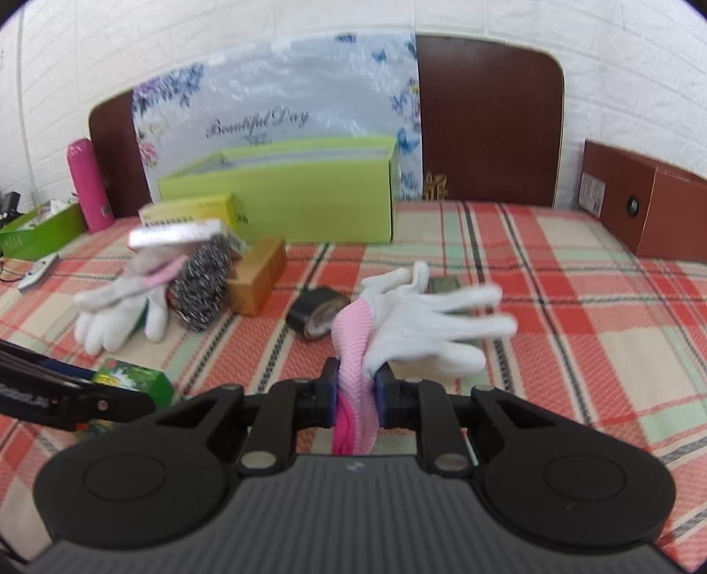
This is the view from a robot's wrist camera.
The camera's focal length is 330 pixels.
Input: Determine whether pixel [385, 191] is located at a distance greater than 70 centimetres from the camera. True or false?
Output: false
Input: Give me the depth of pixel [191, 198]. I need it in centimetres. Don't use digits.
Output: thirty-three centimetres
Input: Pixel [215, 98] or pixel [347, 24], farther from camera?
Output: pixel [215, 98]
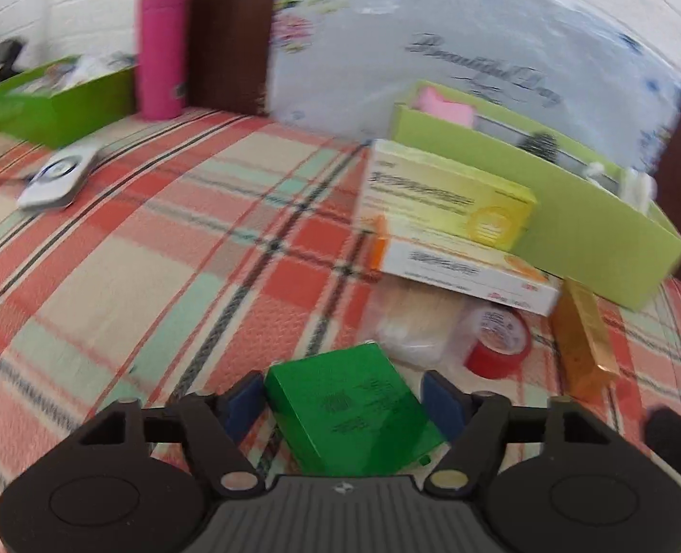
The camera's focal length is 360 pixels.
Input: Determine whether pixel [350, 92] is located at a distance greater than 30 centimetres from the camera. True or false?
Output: true
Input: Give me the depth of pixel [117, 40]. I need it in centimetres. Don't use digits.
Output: forty centimetres
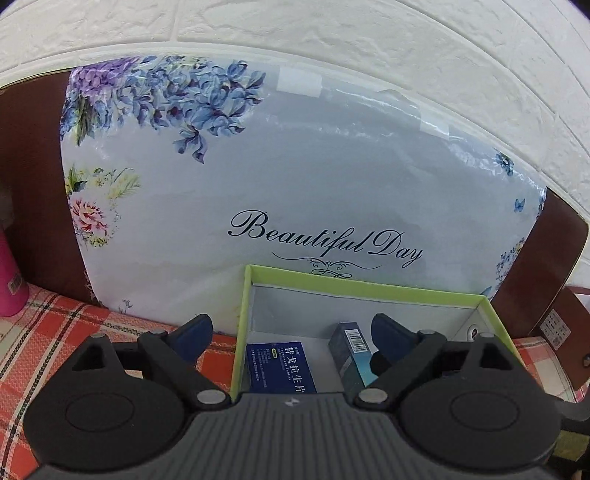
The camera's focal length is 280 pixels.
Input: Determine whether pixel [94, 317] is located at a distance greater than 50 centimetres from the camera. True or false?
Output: false
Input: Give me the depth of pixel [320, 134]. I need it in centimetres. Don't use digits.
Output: eighteen centimetres
